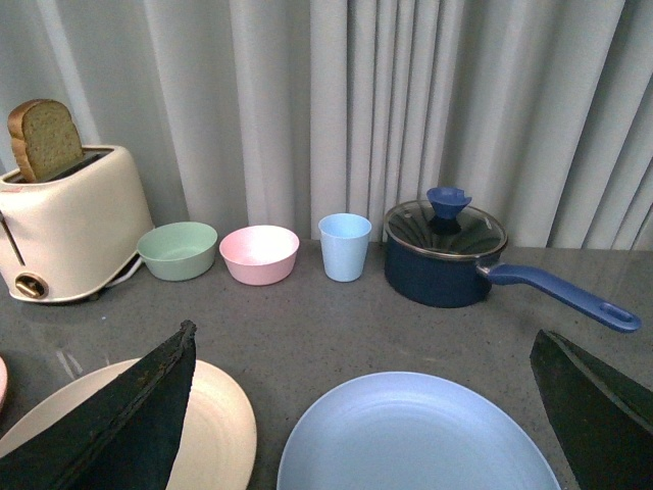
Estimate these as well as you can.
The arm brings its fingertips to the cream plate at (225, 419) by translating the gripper 10.2 cm left, 25.5 cm down and 17.1 cm forward.
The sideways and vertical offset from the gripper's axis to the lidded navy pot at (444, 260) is 13.9 cm right and 20.0 cm down.
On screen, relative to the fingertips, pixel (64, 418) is lower.
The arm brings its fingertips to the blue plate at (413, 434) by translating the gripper 7.3 cm right, 27.0 cm down and 16.6 cm forward.
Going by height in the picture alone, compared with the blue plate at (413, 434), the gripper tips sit higher.
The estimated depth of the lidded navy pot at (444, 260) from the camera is 51.4 cm.
